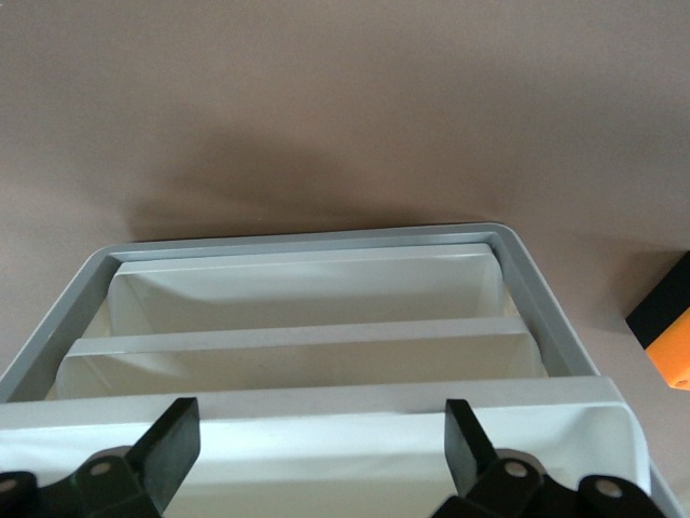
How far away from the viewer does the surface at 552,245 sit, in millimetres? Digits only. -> 296
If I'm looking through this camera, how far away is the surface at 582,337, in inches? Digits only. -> 14.0
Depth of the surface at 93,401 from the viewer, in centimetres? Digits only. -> 16.8
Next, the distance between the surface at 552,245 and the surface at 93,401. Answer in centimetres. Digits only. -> 28.8
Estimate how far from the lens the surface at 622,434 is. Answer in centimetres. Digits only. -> 15.9
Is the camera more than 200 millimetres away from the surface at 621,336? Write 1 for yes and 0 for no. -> 1
